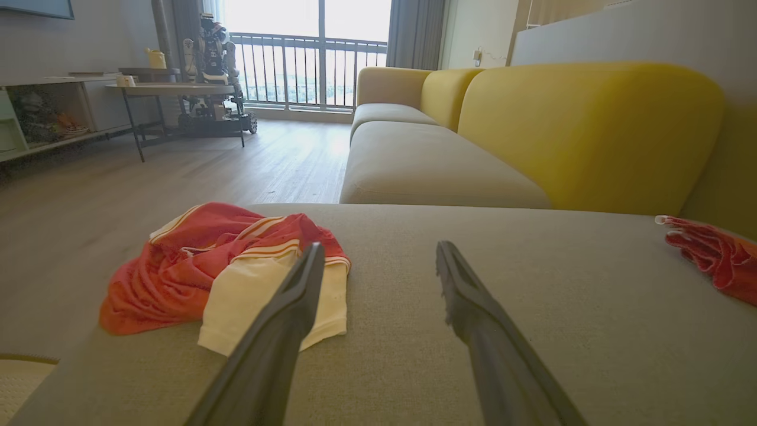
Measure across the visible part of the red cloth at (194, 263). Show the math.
Actual size ≈ 22.5 cm
Opposite edges: (106, 297), (310, 220)
Apparent size = sqrt((310 - 106)^2 + (297 - 220)^2) = 218 px
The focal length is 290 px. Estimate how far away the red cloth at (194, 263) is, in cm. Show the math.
Depth = focal length * actual size / apparent size = 290 * 22.5 / 218 = 29.9 cm
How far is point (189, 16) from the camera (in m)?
3.03
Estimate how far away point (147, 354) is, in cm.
24.4
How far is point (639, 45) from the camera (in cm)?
88.9
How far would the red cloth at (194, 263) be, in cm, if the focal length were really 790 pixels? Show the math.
Depth = focal length * actual size / apparent size = 790 * 22.5 / 218 = 81.5 cm
